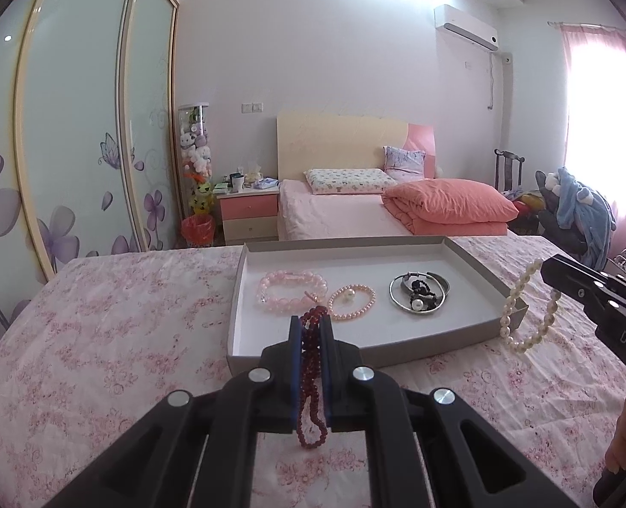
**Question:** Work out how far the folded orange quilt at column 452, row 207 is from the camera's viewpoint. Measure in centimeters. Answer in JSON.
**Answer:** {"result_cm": 114.3}

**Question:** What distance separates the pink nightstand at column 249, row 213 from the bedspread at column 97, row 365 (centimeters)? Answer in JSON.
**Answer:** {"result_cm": 179.9}

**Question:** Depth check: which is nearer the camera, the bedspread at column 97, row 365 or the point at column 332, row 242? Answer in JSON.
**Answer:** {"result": "bedspread at column 97, row 365"}

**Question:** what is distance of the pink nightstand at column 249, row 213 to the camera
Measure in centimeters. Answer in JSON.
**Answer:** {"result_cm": 191.4}

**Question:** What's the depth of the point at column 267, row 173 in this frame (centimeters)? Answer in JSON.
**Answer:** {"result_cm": 214.8}

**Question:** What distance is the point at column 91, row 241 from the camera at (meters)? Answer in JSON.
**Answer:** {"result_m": 0.856}

